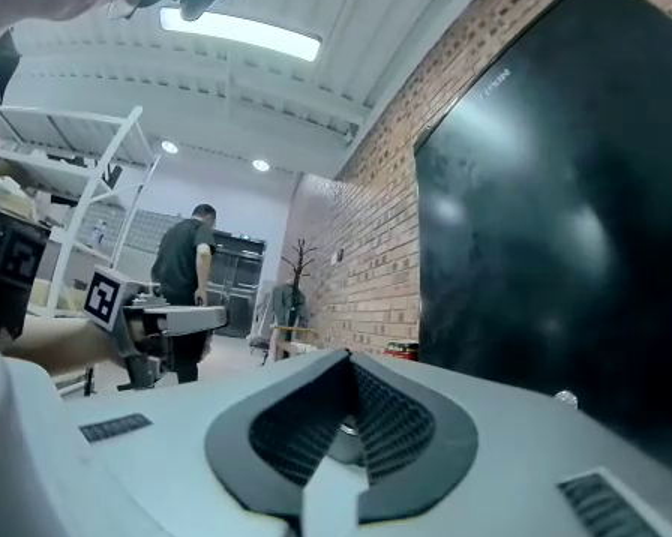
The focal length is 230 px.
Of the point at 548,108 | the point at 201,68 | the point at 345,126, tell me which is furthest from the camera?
the point at 345,126

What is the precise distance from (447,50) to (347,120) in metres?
1.214

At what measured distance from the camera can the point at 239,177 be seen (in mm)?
5060

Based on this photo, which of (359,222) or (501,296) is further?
(359,222)

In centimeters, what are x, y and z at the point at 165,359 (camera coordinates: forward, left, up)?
(26.0, 22.6, -12.4)

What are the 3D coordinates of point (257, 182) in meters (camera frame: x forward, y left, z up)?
(5.218, 1.971, 2.084)

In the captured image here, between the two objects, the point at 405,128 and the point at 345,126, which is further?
the point at 345,126

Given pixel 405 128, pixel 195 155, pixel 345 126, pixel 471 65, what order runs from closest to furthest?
pixel 471 65, pixel 405 128, pixel 345 126, pixel 195 155

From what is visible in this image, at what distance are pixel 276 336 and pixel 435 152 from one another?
82.46 inches

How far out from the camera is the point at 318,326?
201.5 cm

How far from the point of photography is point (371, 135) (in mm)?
1614

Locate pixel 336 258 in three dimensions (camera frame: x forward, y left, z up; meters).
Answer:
(1.870, -0.005, 0.079)

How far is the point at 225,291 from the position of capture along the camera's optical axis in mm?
5466

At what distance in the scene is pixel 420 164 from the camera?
0.369 meters

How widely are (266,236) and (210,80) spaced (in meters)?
3.833

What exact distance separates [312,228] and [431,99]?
2.193 metres

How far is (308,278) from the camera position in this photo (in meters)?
2.705

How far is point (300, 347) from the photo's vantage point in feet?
5.638

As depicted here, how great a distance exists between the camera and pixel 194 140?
81.71 inches

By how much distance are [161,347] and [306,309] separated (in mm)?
2276

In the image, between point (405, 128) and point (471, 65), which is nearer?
point (471, 65)

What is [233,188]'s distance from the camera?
500.9 centimetres

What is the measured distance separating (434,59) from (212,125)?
6.710 feet
